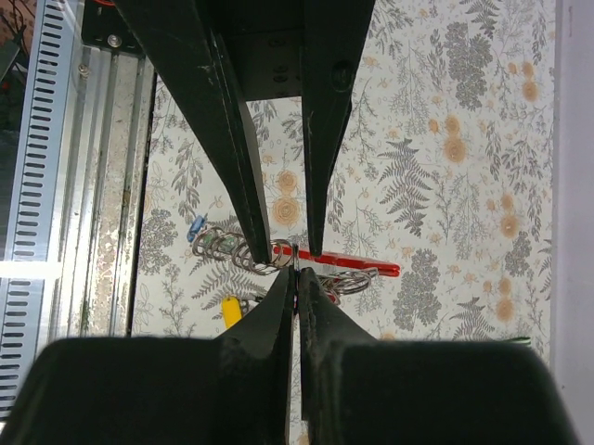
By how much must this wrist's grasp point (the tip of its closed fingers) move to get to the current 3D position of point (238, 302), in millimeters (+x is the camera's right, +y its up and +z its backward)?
(-79, -79, -317)

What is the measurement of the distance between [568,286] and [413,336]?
0.341 metres

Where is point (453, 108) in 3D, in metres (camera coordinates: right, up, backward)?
(0.257, 0.199, -0.605)

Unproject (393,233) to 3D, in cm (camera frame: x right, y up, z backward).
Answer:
(14.3, -1.0, -55.5)

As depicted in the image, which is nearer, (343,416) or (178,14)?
(343,416)

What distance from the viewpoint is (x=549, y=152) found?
26.72 inches

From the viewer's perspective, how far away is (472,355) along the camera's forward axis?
33 mm

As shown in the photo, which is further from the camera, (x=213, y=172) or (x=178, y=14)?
(x=213, y=172)

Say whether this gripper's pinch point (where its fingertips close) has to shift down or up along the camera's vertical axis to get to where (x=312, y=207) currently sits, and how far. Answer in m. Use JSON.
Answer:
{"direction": "up", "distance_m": 0.026}

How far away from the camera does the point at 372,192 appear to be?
54.5 cm

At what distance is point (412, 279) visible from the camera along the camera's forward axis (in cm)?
56.2

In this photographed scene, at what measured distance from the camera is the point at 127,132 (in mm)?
437

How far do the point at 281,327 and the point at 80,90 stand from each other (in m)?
0.459

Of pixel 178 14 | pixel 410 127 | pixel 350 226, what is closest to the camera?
pixel 178 14

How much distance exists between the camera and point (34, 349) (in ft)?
1.298

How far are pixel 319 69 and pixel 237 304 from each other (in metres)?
0.393

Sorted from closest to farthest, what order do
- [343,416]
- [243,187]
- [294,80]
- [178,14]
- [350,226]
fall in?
[343,416] < [178,14] < [243,187] < [294,80] < [350,226]

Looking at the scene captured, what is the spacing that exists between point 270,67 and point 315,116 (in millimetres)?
41

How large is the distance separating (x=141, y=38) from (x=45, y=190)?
39.2cm

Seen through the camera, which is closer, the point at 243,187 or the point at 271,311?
the point at 271,311

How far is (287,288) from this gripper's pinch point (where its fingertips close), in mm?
36

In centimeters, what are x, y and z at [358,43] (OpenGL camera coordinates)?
(1.7, 5.4, -10.6)

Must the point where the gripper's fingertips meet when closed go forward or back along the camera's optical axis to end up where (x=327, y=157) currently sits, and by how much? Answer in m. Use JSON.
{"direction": "back", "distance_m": 0.018}

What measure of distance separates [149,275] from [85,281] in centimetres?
6.9

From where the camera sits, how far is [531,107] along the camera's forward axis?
2.191 ft

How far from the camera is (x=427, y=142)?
22.97 inches

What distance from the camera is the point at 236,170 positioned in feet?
0.434
